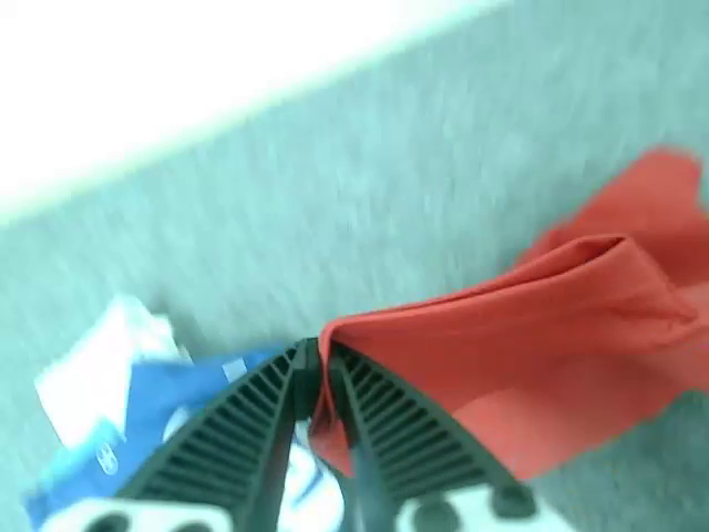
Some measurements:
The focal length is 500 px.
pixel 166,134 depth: 49.8cm
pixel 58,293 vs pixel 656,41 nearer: pixel 656,41
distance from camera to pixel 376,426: 9.7cm
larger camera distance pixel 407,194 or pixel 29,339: pixel 29,339
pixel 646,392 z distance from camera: 27.0cm
